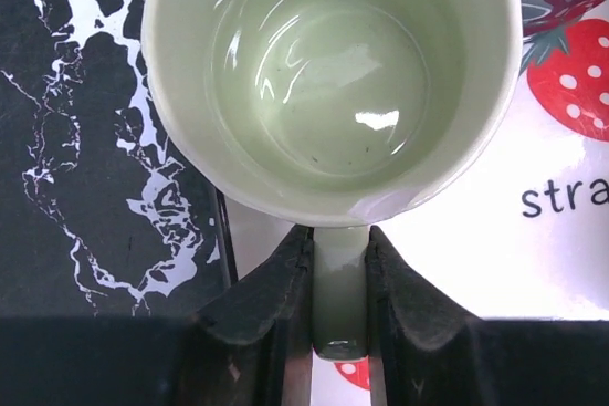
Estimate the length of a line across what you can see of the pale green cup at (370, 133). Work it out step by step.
True size: about 7.2 cm
Endpoints: (169, 133), (493, 133)
Size in pixels = 493 - 169 = 324 px
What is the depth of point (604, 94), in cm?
19.9
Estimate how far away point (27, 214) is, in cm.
19.8
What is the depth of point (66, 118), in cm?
19.9
